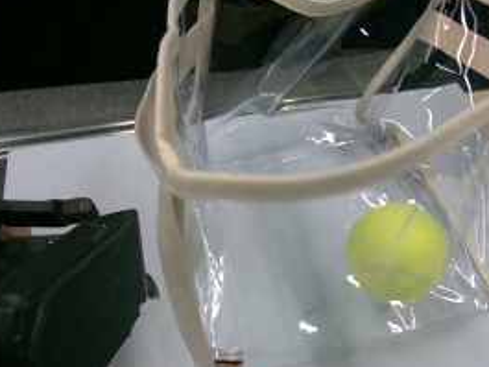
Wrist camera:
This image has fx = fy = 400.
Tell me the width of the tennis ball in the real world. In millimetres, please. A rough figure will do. 86 mm
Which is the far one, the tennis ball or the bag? the bag
